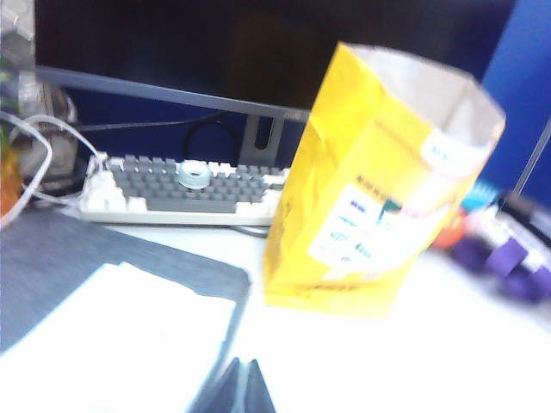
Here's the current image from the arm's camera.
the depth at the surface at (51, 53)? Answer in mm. 420 mm
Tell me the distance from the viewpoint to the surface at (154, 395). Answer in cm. 24.9 cm
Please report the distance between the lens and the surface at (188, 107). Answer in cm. 61.7 cm
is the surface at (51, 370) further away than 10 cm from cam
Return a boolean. True
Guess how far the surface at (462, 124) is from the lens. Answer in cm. 35.9 cm
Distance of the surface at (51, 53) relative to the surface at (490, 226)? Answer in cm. 61.8 cm
